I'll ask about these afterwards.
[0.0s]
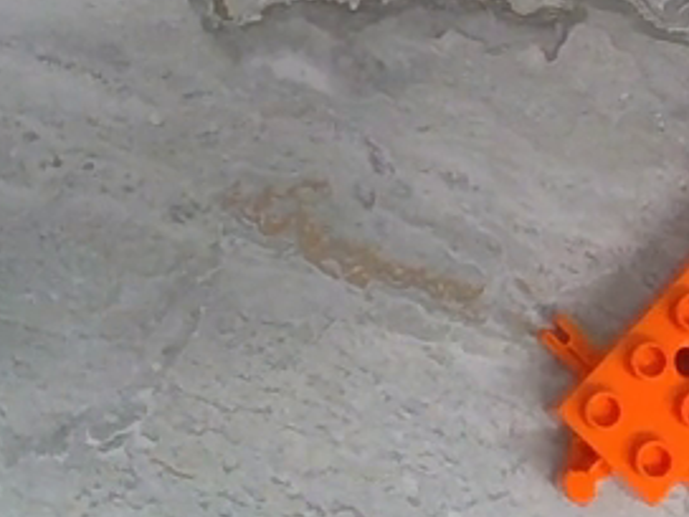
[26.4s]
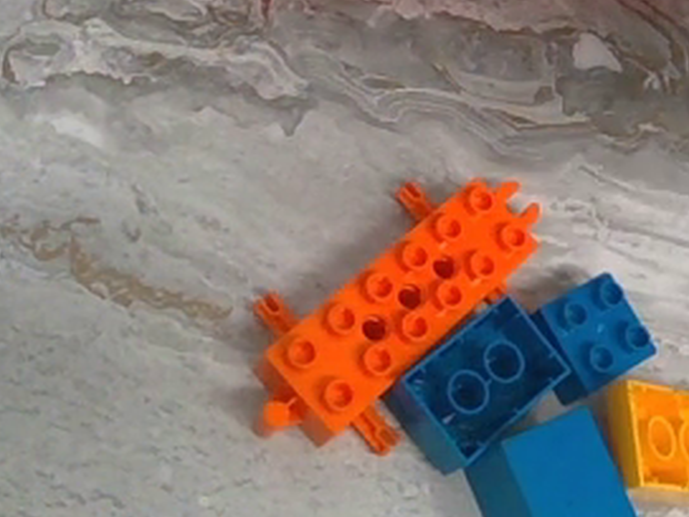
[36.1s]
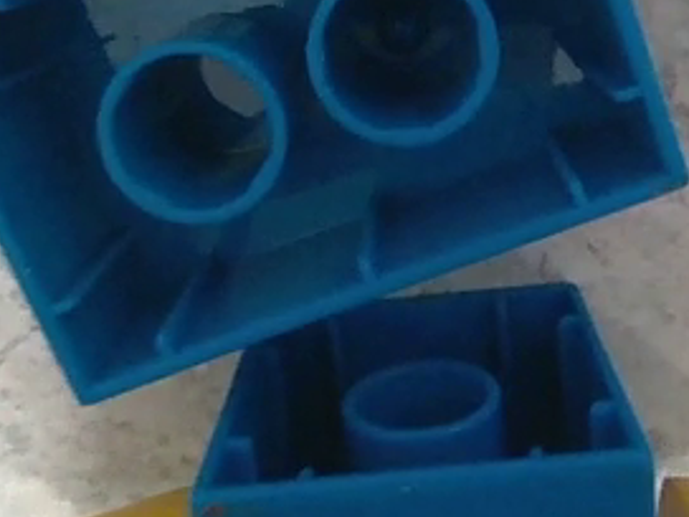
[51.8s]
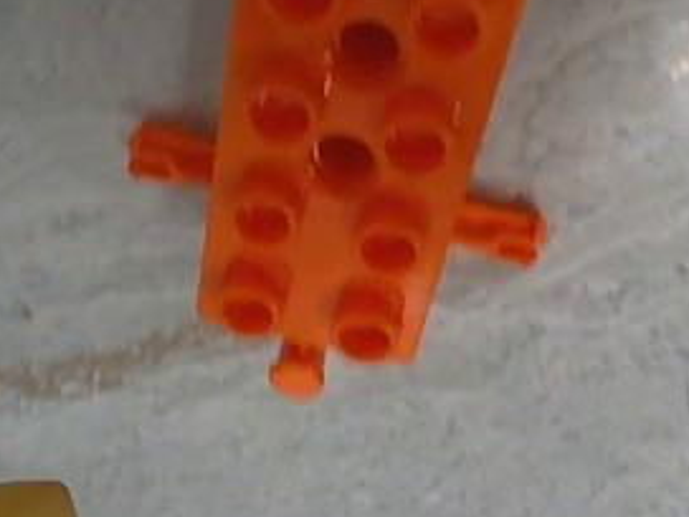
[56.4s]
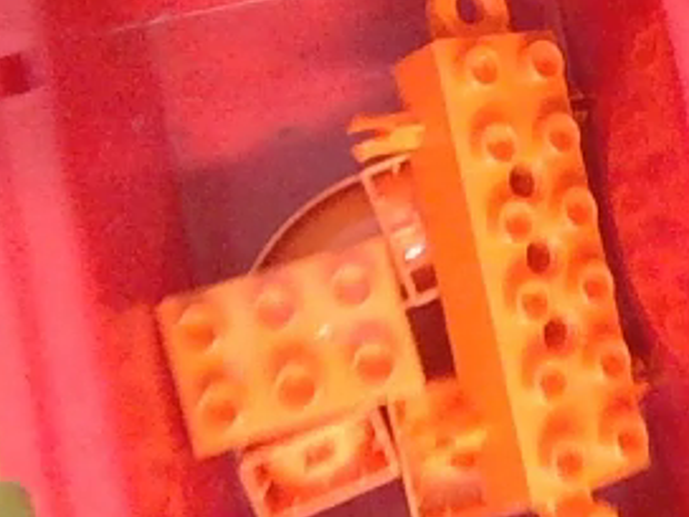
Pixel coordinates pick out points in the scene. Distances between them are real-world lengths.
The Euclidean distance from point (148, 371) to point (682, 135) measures 10 cm.
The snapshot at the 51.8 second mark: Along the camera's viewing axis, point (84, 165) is 15 cm out.
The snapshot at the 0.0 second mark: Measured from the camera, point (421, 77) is 27 cm away.
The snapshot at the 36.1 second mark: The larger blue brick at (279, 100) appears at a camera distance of 7 cm.
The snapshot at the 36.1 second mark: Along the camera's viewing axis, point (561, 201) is 7 cm out.
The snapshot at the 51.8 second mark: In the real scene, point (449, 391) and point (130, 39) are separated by 8 cm, point to point.
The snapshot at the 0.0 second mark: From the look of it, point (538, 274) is 26 cm from the camera.
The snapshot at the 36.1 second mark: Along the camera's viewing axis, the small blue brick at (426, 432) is 8 cm out.
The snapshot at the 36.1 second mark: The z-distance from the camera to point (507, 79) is 8 cm.
